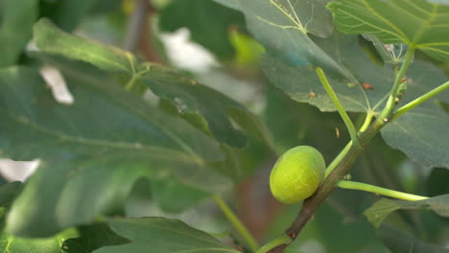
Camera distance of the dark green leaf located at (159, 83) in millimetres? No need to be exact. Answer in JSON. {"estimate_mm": 591}
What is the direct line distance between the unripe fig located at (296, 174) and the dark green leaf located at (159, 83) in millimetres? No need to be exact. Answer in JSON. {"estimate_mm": 120}
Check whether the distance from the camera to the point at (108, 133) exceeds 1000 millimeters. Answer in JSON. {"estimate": false}
